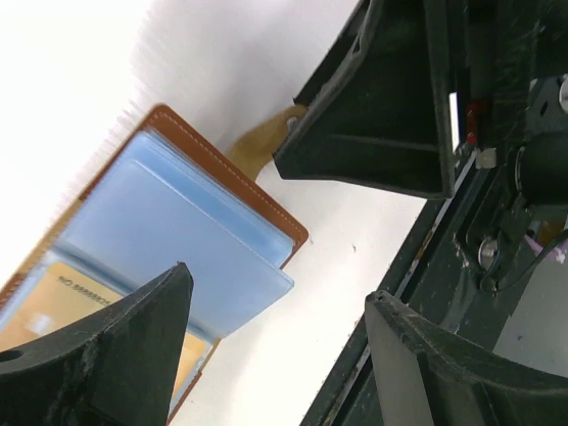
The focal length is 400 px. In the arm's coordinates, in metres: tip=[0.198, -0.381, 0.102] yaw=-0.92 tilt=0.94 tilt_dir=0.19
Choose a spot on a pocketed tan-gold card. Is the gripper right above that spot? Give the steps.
Pocketed tan-gold card: pixel (65, 295)
Spot straight below the gripper: (217, 279)
Offset right in the picture ≈ -0.068 m
Offset up in the picture ≈ -0.004 m
Picture right, in the arm's axes = (cos(yaw), sin(yaw)) = (cos(-0.92), sin(-0.92)) = (0.606, -0.796)
Picture up, in the arm's axes = (-sin(yaw), cos(yaw)) = (0.796, 0.606)
Move = offset right * picture right + offset up * picture up = -0.068 * (0.606, -0.796) + (-0.004) * (0.796, 0.606) = (-0.044, 0.052) m
Goal = tip + move = (0.198, -0.381) + (-0.044, 0.052) = (0.154, -0.329) m
Distance to move = sqrt((-0.044)^2 + 0.052^2) = 0.068 m
Lined up (within 0.02 m)? 0.068 >= 0.02, so no
